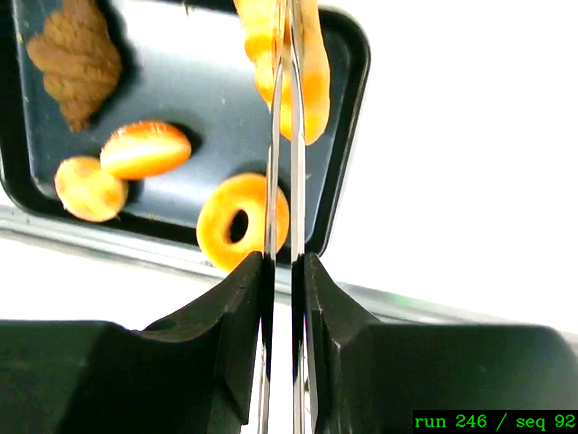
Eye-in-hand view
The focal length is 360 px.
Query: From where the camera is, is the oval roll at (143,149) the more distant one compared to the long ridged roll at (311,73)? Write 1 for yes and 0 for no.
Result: 1
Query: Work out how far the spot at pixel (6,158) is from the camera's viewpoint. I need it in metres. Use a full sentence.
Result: The camera's distance to the spot at pixel (6,158) comes out to 0.352 meters.
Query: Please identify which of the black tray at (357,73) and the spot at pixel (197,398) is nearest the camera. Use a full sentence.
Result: Between the black tray at (357,73) and the spot at pixel (197,398), the one closer to the camera is the spot at pixel (197,398).
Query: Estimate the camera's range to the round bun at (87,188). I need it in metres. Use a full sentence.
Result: The camera is separated from the round bun at (87,188) by 0.338 meters.
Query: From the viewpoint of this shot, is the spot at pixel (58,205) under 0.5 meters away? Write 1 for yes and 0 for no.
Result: 1
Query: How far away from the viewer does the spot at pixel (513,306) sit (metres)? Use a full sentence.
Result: The camera depth at the spot at pixel (513,306) is 0.387 meters.
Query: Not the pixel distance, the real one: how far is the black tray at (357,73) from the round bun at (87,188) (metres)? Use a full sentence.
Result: The segment joining the black tray at (357,73) and the round bun at (87,188) has a length of 0.272 meters.
